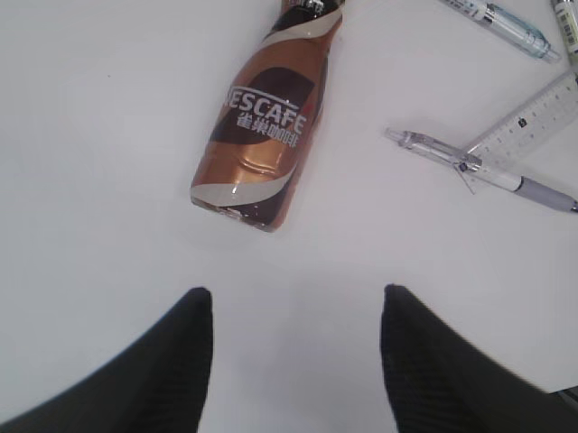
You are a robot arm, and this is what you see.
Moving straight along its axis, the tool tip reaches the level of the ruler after 7.9 in.
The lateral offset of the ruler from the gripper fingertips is 6.7 in to the right.
